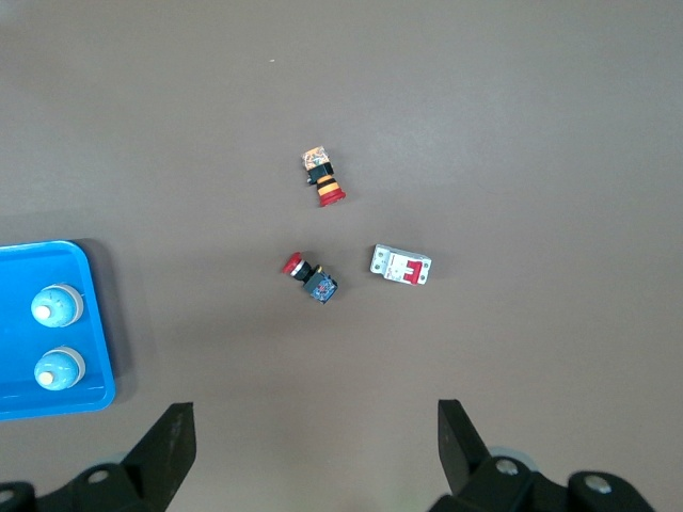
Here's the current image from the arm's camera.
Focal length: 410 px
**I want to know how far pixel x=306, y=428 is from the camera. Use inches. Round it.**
Depth: 26 in.

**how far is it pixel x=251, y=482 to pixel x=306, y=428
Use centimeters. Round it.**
Somewhere around 14 cm.

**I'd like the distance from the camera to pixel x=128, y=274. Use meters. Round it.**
I'd say 0.62 m.

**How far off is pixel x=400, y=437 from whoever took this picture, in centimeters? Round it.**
I'd estimate 66 cm.

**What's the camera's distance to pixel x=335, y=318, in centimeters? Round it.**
62 cm or so.

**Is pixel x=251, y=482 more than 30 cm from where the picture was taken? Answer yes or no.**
yes

